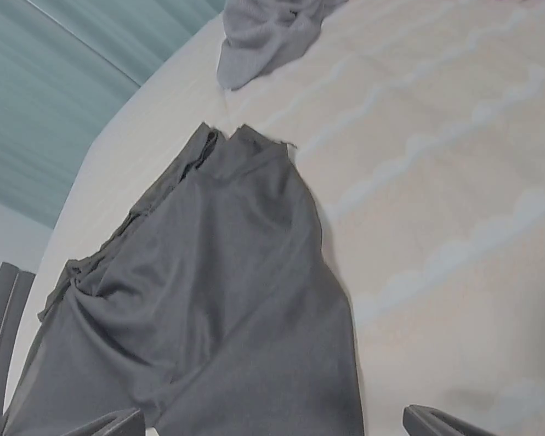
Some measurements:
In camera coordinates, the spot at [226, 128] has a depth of 367 millimetres.
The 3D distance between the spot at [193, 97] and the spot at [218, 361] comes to 515 millimetres.
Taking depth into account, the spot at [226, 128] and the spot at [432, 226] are 289 millimetres apart.
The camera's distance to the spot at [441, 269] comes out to 135 millimetres.
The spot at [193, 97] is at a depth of 546 millimetres.
